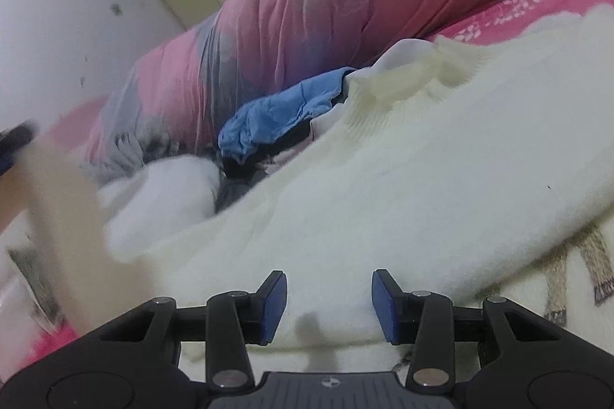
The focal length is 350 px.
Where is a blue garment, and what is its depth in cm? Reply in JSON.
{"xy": [260, 121], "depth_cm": 44.9}
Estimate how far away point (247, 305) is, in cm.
9.8
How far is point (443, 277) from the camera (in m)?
0.132
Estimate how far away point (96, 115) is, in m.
1.243
